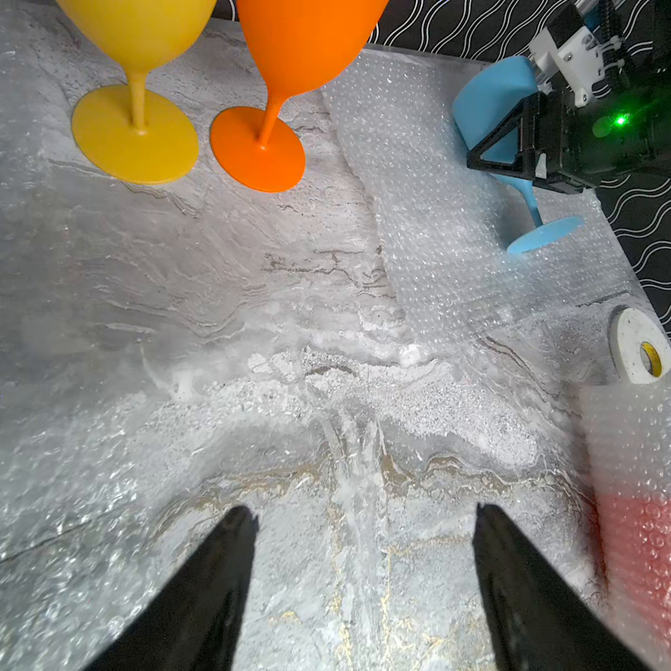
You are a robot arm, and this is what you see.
- State the distance between the gripper fingertips and the bubble wrap at (665, 490). Measure in mm. Just the number.
= 311
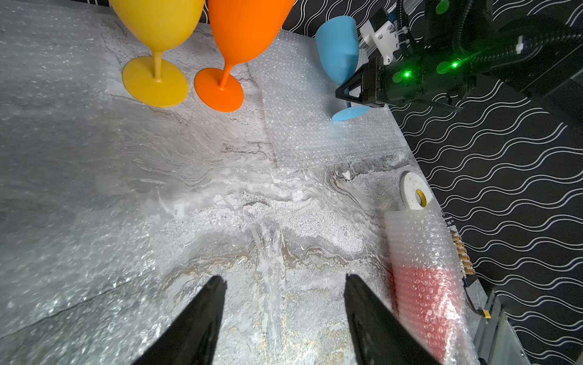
- State the distance between the gripper fingertips and the bubble wrap at (424, 259). Measure in mm. Just the number.
= 315
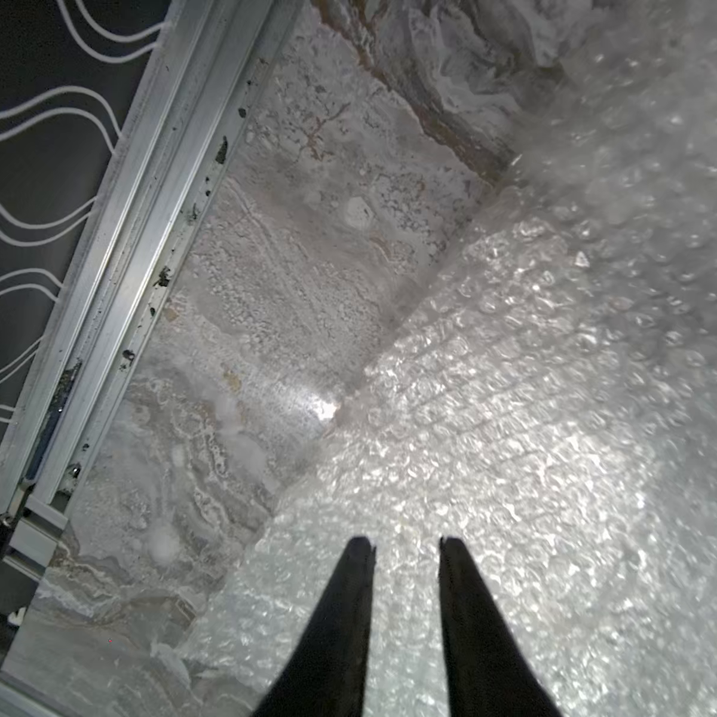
- State the distance between the gripper fingertips and the bubble wrap sheet at (674, 392). Measure in mm. Just the number.
= 119
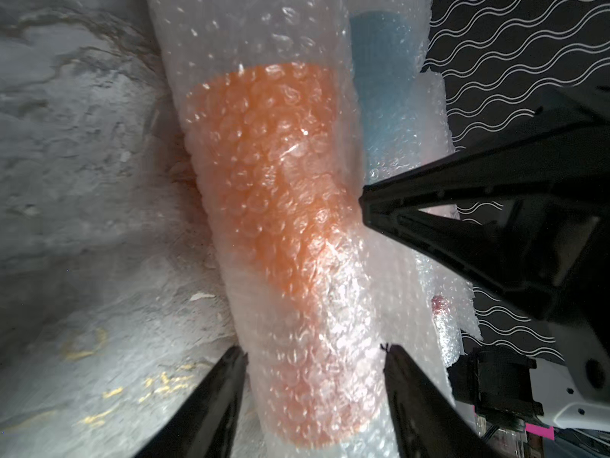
- State the distance between the gripper fingertips and the bubble wrap sheet at (258, 59). Measure in mm. Just the number.
= 118
